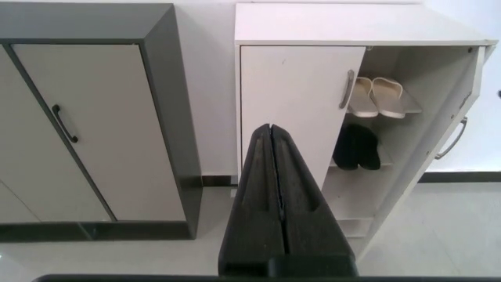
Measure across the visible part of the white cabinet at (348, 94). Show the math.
Actual span ~ 55.5 cm
Endpoints: (236, 15), (435, 155)
Span in the image = sqrt((435 - 236)**2 + (155 - 15)**2) = 243 px
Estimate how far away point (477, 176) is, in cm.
108.7
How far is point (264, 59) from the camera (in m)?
0.459
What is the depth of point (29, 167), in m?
0.640
